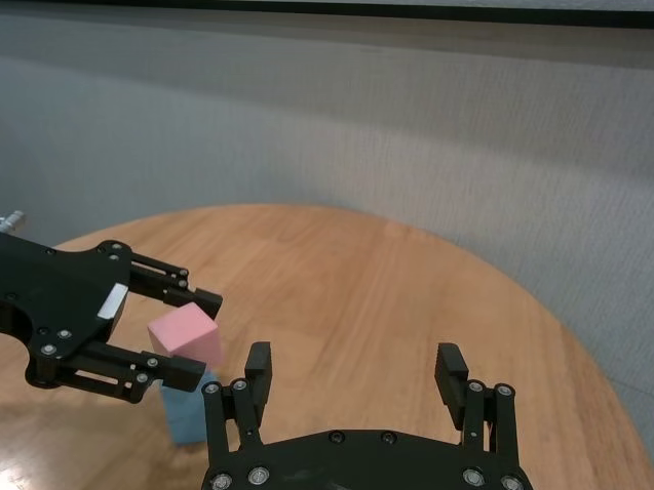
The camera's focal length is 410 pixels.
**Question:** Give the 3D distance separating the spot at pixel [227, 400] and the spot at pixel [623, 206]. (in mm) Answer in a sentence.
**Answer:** The vector from the spot at pixel [227, 400] to the spot at pixel [623, 206] has a length of 412 mm.

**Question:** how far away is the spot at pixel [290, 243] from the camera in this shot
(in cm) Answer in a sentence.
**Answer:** The distance from the camera to the spot at pixel [290, 243] is 48.9 cm.

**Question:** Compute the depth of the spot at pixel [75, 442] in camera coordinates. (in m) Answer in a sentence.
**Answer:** Along the camera's viewing axis, the spot at pixel [75, 442] is 0.266 m out.

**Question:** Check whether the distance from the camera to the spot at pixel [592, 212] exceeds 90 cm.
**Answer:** No.

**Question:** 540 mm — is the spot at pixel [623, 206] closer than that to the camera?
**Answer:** Yes.

